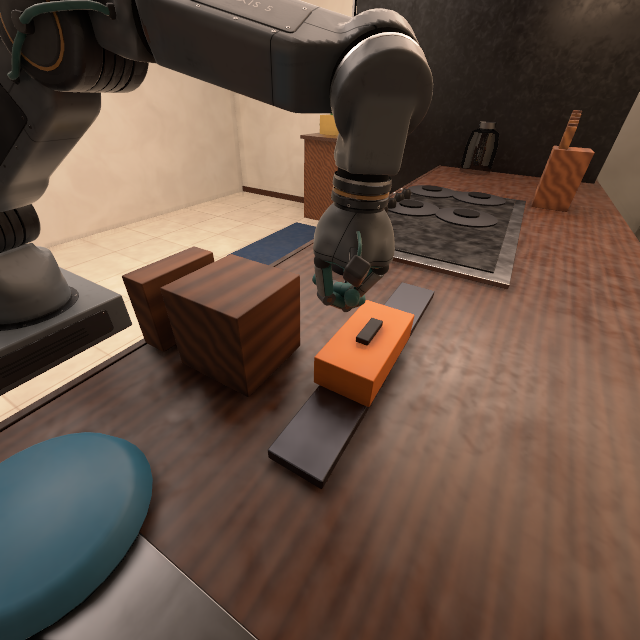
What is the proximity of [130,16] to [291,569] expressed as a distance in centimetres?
51.3

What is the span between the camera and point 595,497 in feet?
1.189

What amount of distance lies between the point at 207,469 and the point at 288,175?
4.730m

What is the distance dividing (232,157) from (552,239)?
466.9 cm

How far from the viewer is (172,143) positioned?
3.830 m

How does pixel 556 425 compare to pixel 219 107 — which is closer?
pixel 556 425

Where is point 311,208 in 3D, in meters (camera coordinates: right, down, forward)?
(-0.105, -1.377, 3.956)

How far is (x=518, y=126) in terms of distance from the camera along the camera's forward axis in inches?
72.95

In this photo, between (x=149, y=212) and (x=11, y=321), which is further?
(x=149, y=212)

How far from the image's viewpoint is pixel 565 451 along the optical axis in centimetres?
40.9

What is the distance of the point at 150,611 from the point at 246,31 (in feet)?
1.577

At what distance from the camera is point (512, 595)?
0.288 meters

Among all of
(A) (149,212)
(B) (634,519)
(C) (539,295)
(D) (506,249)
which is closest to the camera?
(B) (634,519)

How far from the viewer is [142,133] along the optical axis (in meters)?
3.502

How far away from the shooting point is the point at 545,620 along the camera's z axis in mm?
275

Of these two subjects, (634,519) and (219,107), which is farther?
(219,107)

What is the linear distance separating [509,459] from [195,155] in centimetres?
477.1

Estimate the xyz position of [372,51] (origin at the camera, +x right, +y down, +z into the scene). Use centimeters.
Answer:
(3.9, -19.7, 23.5)

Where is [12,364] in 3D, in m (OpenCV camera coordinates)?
(-0.519, 0.075, 0.540)

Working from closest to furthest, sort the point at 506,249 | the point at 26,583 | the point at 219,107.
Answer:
the point at 26,583 < the point at 506,249 < the point at 219,107

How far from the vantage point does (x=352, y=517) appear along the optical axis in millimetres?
338

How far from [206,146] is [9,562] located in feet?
15.949

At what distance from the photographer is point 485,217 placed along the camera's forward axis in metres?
1.119
